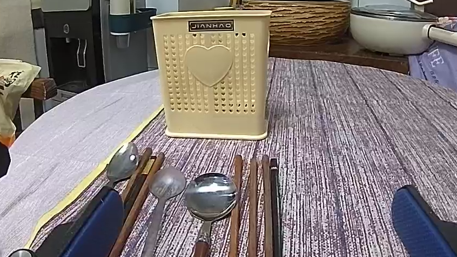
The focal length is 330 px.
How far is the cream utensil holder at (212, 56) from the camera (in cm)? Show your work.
Actual span ~ 13.2 cm
Edge pixels: (159, 74), (267, 75)
Span in the image = sqrt((267 - 159)**2 + (75 - 74)**2) = 108 px
Distance from the camera = focal length * actual span / span in the image = 330 * 13.2 / 108 = 40.3 cm
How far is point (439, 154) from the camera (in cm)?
35.8
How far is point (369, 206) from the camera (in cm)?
27.6
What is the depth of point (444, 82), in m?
0.789
